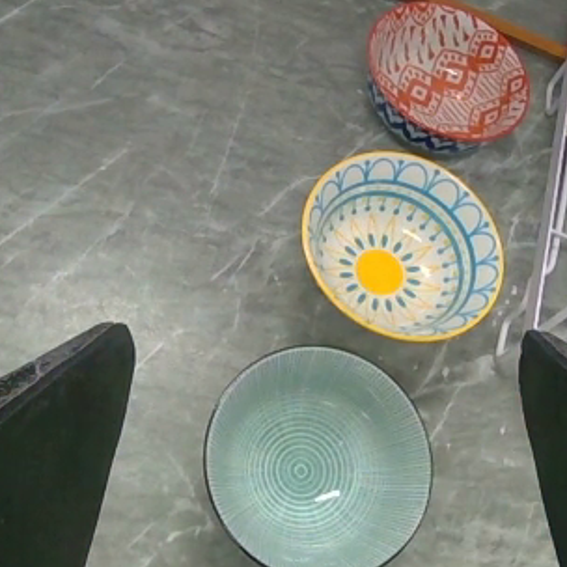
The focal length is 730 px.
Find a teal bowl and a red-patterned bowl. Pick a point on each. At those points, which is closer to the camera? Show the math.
Teal bowl: at (318, 459), depth: about 39.3 cm
Red-patterned bowl: at (448, 77), depth: about 54.0 cm
Depths: 39.3 < 54.0
Answer: teal bowl
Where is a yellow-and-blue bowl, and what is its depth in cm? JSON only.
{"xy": [405, 245], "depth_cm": 47.1}
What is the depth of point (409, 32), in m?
0.522
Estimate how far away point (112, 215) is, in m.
0.440
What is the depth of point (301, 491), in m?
0.384
